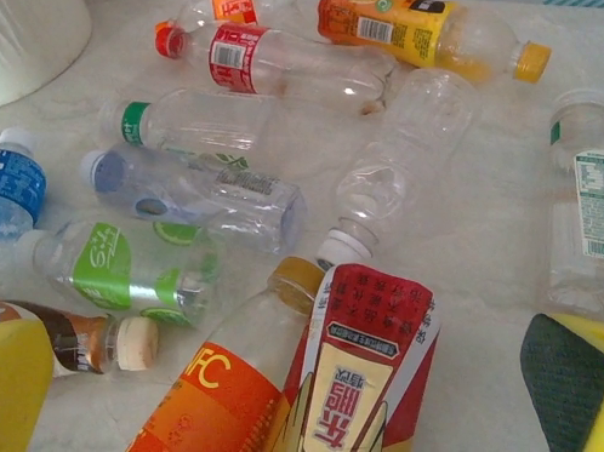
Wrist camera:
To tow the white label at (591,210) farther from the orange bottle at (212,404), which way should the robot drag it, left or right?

Right.

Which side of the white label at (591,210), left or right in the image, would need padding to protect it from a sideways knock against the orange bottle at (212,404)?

Left.

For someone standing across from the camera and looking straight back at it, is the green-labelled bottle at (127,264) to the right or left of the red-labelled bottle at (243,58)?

Right.

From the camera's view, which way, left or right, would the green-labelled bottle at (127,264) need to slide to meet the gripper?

Right.

